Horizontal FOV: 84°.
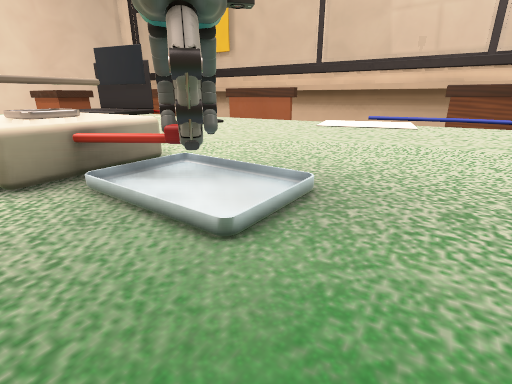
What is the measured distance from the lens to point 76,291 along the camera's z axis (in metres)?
0.11

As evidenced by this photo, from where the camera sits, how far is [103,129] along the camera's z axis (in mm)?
281

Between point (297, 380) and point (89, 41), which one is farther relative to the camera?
point (89, 41)

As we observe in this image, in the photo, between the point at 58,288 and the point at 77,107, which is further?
the point at 77,107

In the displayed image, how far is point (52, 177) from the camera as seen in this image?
0.25 m

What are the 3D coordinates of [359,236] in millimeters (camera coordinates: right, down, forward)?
(56, 24, 155)

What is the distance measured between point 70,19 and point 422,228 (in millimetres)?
4158

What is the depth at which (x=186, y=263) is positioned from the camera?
13.1cm

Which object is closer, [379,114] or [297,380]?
[297,380]

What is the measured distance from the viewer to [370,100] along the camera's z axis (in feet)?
7.66

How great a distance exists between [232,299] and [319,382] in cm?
4.2

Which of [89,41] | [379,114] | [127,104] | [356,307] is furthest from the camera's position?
[89,41]

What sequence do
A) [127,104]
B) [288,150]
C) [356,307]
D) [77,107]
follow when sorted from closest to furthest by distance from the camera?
[356,307]
[288,150]
[127,104]
[77,107]

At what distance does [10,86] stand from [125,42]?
4.687ft

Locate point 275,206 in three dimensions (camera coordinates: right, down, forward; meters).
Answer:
(0.012, 0.009, 0.182)

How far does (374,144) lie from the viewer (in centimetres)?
43.9

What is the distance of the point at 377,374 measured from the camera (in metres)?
0.08

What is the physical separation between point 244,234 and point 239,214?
1.3 centimetres

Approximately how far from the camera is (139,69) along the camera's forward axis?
1.16 meters

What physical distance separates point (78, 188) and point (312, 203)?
190 mm

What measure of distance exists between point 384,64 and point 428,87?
40.2 cm

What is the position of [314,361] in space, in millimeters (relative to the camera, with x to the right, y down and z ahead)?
(17, 49, 82)

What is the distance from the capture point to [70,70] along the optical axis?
3.24 m
